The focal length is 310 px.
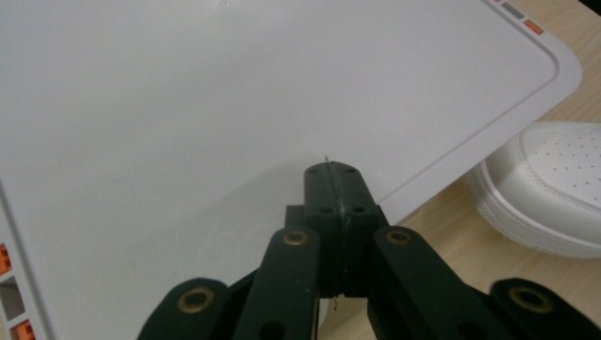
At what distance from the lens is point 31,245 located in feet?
0.374

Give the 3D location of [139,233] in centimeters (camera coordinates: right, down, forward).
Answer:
(-6.1, 2.4, 11.7)

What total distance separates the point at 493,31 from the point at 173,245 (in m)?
0.176

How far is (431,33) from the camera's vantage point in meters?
0.151

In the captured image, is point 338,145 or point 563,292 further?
point 563,292

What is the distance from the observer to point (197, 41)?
0.507ft

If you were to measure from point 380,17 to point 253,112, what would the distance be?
84mm

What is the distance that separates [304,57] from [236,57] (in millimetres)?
33

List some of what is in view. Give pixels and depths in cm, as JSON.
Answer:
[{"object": "flat lid", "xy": [213, 106], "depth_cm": 14.0}]

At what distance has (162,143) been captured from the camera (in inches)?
5.21

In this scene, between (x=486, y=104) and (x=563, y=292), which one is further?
(x=563, y=292)

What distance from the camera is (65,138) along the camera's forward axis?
0.437 ft

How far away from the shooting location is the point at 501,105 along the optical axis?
0.437 ft

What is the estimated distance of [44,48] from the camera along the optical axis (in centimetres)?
15.2

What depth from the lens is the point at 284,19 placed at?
159mm

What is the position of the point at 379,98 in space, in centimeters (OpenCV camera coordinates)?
(3.5, -3.2, 13.8)

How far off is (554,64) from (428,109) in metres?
0.067
